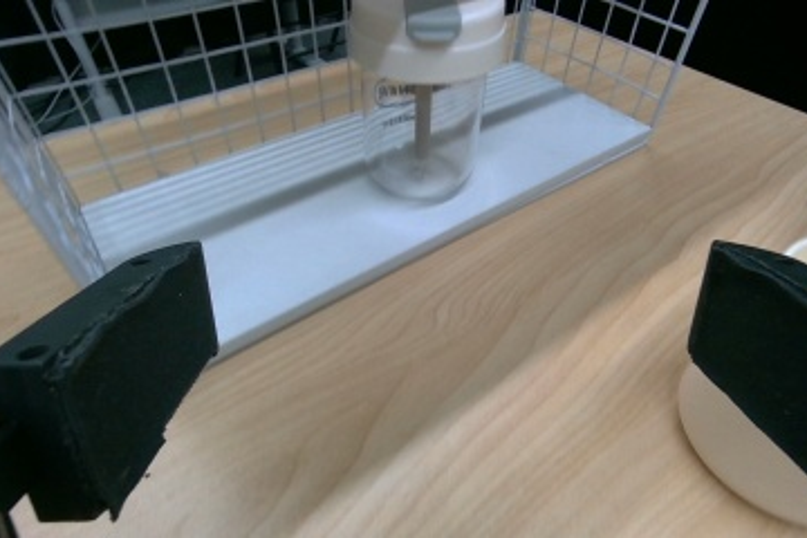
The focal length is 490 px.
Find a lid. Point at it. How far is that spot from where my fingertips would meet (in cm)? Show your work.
Where the fingertips would meet: pixel (460, 278), depth ≈ 11.2 cm
Lid: pixel (429, 41), depth ≈ 22.4 cm
Forward = object depth − fingertip depth = 22.4 − 11.2 = 11.2 cm
Right of the fingertips ≈ -0.4 cm
Down from the fingertips ≈ -10.7 cm
Total distance = √(forward² + right² + down²) = √(11.2² + (-0.4)² + (-10.7)²) = 15.5 cm
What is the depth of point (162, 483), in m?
0.202
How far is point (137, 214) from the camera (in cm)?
29.7
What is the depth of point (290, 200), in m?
0.310
